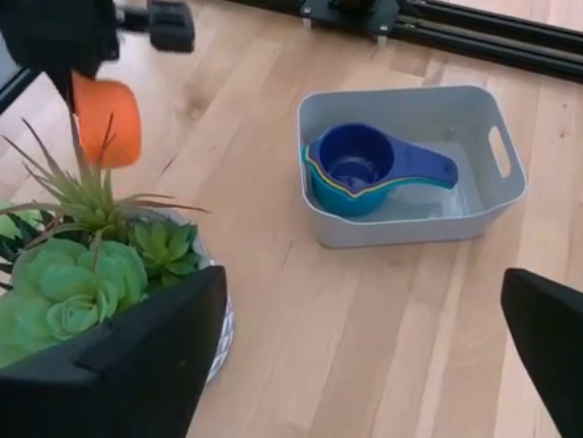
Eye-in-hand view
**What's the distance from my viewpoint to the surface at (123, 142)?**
32.3 cm

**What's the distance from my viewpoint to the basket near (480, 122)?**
43.7 cm

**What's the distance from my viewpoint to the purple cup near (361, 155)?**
43.8 cm

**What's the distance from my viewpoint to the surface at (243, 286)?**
41.3 cm

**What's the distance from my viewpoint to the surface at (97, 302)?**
24.8 cm

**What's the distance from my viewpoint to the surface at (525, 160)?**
46.3 cm

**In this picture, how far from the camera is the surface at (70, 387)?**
5.4 cm

